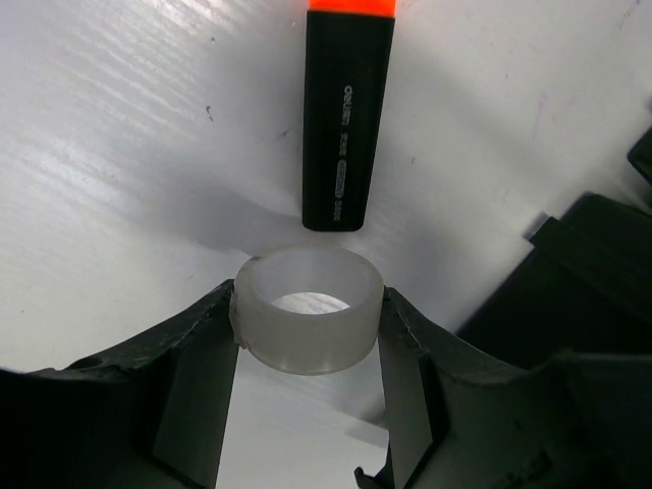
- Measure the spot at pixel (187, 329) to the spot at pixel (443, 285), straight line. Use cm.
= 12.5
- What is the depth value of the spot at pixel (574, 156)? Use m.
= 0.166
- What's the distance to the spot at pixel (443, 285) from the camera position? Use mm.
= 185
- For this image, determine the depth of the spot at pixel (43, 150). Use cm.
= 13.5
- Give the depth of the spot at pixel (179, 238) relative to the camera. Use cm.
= 15.6
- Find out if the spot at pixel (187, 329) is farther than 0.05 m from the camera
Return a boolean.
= True
